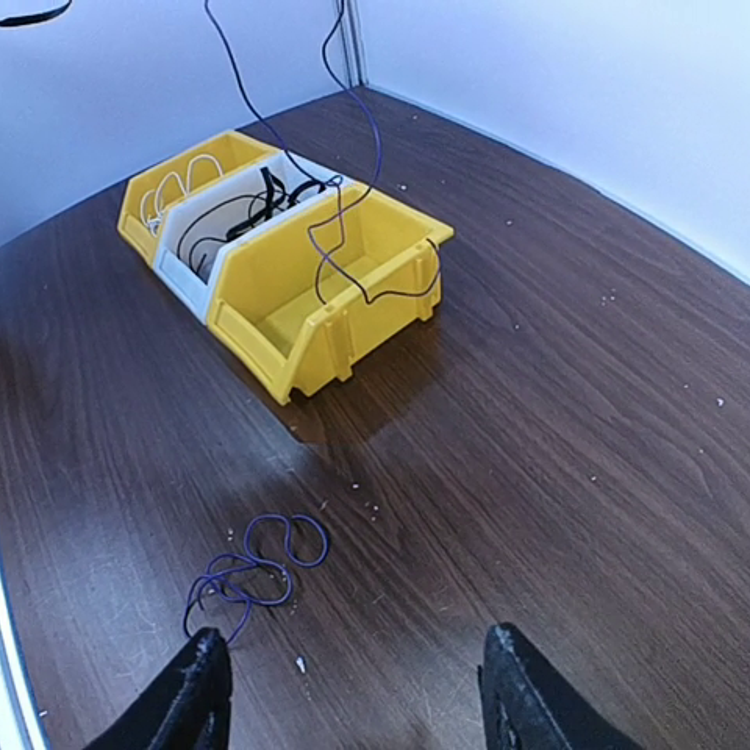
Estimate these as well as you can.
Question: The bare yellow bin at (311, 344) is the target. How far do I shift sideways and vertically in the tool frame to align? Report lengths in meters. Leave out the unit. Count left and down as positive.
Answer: +0.028, +0.041

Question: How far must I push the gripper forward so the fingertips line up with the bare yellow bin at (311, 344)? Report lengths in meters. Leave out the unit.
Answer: 0.277

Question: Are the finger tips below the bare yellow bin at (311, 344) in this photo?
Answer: yes

